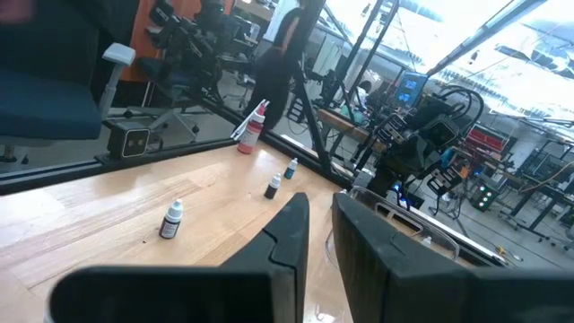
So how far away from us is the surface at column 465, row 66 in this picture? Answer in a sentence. It's roughly 438.9 cm from the lens.
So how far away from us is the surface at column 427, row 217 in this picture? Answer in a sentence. It's roughly 82.2 cm from the lens.
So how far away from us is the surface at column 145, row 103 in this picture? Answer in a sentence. It's roughly 281.6 cm from the lens.
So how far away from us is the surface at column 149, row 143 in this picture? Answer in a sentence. It's roughly 48.7 cm from the lens.
